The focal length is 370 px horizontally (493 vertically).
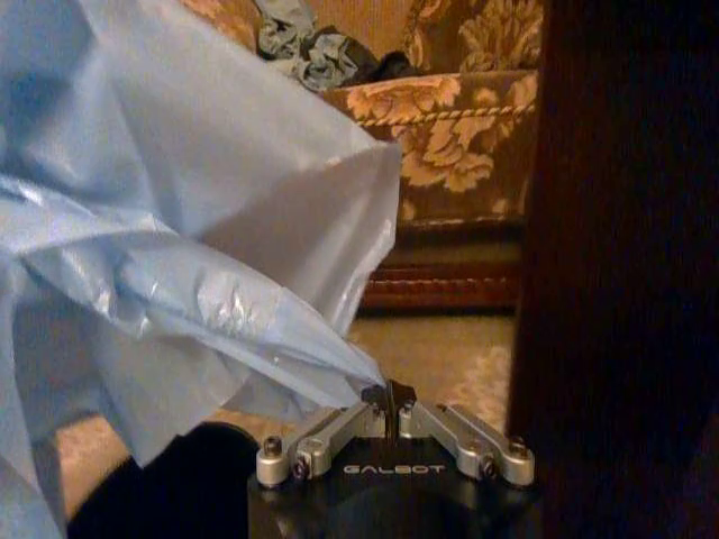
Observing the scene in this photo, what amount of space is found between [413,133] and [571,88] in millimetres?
376

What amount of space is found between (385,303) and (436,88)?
0.418 meters

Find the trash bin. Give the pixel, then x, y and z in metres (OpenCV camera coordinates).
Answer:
[169, 489], at (-0.252, 0.205, 0.469)

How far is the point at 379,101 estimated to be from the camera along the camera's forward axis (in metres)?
0.771

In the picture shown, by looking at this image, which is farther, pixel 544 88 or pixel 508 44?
pixel 508 44

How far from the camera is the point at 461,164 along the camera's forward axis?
0.739m

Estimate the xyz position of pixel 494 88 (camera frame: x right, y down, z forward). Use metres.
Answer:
(0.266, -0.289, 0.740)

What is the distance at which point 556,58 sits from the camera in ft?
1.309

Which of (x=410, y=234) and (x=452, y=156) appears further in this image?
(x=410, y=234)

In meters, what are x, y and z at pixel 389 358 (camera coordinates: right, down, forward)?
(0.065, 0.157, 0.941)

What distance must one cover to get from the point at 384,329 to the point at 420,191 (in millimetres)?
362

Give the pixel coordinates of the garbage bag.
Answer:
[169, 248]

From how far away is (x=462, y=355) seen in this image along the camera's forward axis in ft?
3.005

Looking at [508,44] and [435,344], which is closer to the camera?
[435,344]

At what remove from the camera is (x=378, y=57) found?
57.80 inches

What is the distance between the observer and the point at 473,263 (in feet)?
2.931

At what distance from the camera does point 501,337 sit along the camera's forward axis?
935 mm

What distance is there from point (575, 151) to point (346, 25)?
4.361 ft

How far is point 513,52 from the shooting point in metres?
1.207
